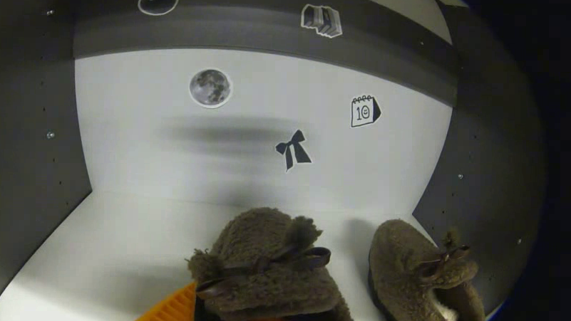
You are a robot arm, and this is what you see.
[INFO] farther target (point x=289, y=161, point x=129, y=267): point x=289, y=161
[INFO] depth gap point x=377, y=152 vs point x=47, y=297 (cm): 21.5
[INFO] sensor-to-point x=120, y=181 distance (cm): 24.0
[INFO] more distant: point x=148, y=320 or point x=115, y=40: point x=115, y=40
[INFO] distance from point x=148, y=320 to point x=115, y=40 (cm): 27.0
